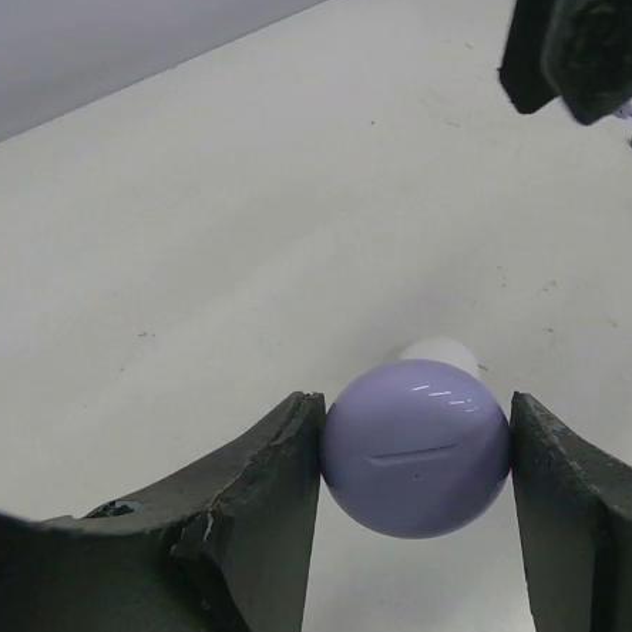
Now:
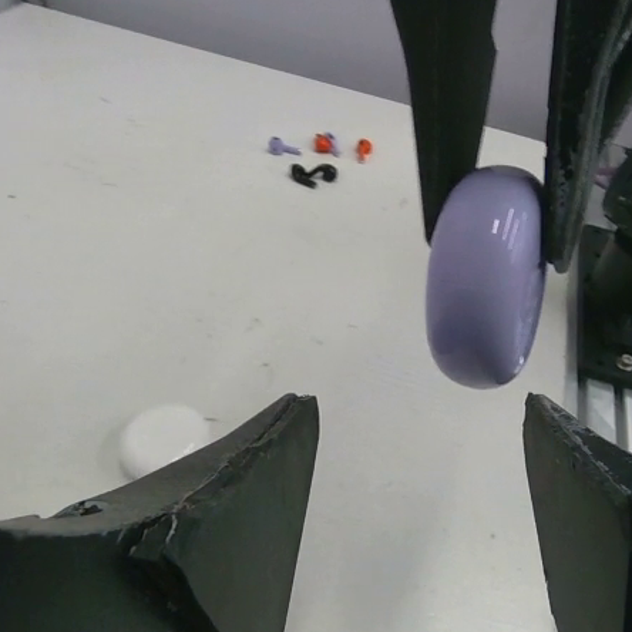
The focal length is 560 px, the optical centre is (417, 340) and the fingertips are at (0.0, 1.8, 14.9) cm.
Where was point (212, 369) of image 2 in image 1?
[497, 318]
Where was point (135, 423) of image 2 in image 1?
[414, 346]
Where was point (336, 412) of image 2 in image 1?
[608, 399]
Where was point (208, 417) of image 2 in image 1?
[480, 364]
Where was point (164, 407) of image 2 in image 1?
[444, 340]
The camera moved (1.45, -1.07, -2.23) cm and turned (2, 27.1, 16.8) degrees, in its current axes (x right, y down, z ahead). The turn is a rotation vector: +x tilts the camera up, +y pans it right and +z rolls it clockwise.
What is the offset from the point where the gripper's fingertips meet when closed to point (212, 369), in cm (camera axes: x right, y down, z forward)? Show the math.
Match in image 1: (497, 318)
Lens distortion: small
Corrected for the turn = (497, 318) rotated by (-2, -27.1, -16.8) degrees = (221, 354)
Disparity in y = 354 − 369 = -15 px
Pixels from centre = 354 − 340 = 14 px
Depth = (focal length × move down − pixels from centre × move ahead) ÷ disparity = (560 × (-1.07) − 14 × (-2.23)) ÷ (-15) = (-599.2 − (-31.22)) ÷ (-15) = -567.98 ÷ (-15) = 37.9 cm
Right of the camera = (x − centre x) × depth ÷ focal length = (212 − 417) × 37.9 ÷ 560 = -13.9 cm
Down from the camera = (y − centre y) × depth ÷ focal length = (369 − 340) × 37.9 ÷ 560 = 2.0 cm
From the fingertips = (right, down, depth) − fingertips = (-13.9, 2.0, 37.9) − (0.0, 1.8, 14.9) = (-13.9, 0.2, 23.0) cm
Would the fingertips close on that exact spot? no
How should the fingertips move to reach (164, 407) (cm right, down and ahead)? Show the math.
Match in image 1: (444, 340)
Lens distortion: small, but there's too little parallax to triangulate reliably
Estimated depth ≈ 33.8 cm
Right of the camera = (x − centre x) × depth ÷ focal length = (164 − 417) × 33.8 ÷ 560 = -15.3 cm
Down from the camera = (y − centre y) × depth ÷ focal length = (407 − 340) × 33.8 ÷ 560 = 4.0 cm
From the fingertips = (right, down, depth) − fingertips = (-15.3, 4.0, 33.8) − (0.0, 1.8, 14.9) = (-15.3, 2.2, 18.9) cm
Would the fingertips close on that exact spot? no
